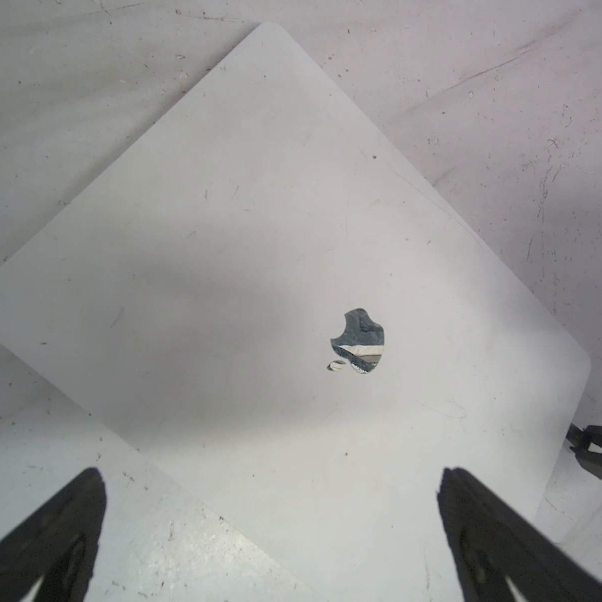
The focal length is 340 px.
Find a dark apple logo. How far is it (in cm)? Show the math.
Pixel: (358, 345)
Endpoints: (344, 359), (375, 322)
Apparent size = √((375 - 344)² + (359 - 322)²) = 48 px
True size ≈ 2.7 cm
Depth = focal length · true size / apparent size = 340 · 2.7 / 48 = 19.1 cm
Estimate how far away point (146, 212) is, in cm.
17.3
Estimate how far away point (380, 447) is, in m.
0.18
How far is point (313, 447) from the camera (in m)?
0.17
